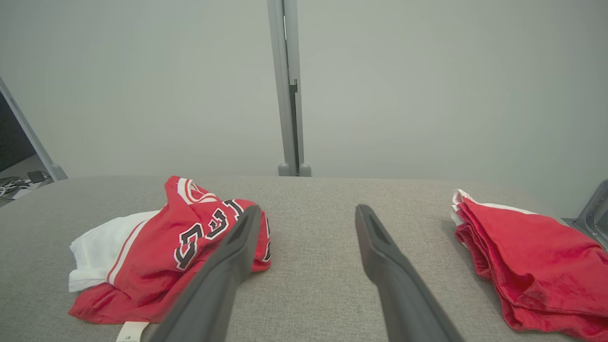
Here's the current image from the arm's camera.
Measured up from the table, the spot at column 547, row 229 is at 3.2 centimeters.
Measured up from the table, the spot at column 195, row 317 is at 16.3 centimeters.
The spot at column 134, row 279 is 3.8 centimeters above the table.
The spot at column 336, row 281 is 0.0 centimeters above the table.
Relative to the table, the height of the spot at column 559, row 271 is 3.1 centimeters.
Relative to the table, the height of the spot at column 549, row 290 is 2.8 centimeters.
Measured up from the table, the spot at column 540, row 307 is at 2.0 centimeters.
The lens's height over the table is 21.8 centimeters.
